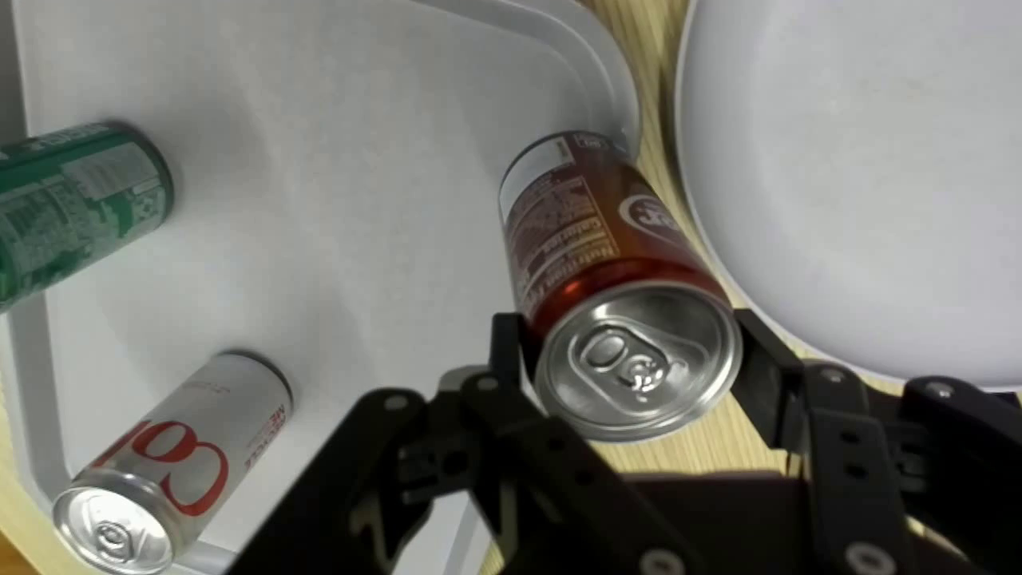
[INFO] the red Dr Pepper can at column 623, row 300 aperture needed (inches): 2
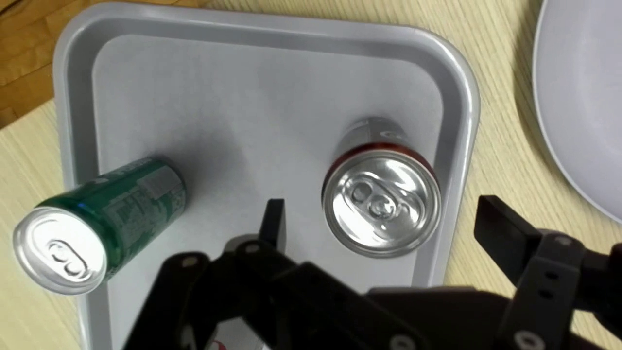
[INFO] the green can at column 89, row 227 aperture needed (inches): 2
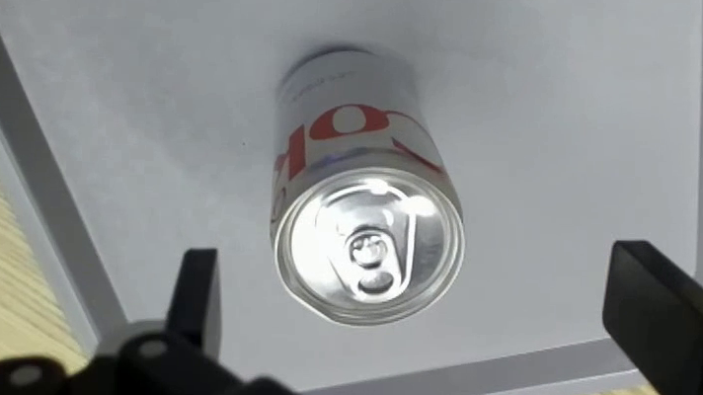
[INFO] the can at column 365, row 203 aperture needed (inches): 2
